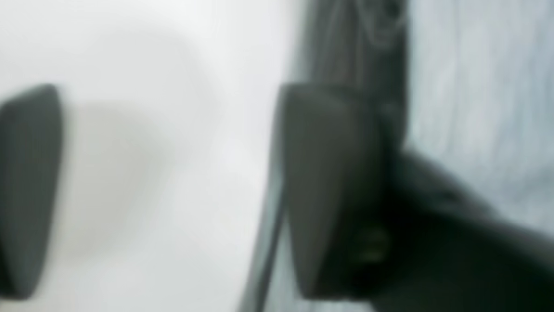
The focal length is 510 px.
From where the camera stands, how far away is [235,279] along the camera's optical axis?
14.6cm

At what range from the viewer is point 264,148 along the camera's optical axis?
148 mm

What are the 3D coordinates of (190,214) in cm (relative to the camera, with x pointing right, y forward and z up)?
(-2.5, 14.4, -1.7)

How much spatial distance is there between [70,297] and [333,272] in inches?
3.43

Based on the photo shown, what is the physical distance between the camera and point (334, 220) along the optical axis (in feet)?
0.280

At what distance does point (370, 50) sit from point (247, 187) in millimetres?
53

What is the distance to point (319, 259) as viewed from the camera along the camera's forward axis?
0.090 m

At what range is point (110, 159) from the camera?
14.0 centimetres

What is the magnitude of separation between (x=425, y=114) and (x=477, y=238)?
84 millimetres

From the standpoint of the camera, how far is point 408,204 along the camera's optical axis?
8.2 centimetres

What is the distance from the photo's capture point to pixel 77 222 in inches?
5.44

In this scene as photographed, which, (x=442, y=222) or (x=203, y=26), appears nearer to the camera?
(x=442, y=222)

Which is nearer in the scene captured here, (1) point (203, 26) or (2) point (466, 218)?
(2) point (466, 218)

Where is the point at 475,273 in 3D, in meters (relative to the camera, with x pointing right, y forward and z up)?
(0.026, 0.074, -0.016)

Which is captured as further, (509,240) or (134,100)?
(134,100)

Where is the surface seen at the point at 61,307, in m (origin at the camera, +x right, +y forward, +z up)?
(-0.062, 0.139, -0.044)

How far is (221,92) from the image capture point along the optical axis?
0.479ft

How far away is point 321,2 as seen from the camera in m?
0.152

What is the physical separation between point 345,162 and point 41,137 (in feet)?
0.195

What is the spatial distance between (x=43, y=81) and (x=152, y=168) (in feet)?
0.135
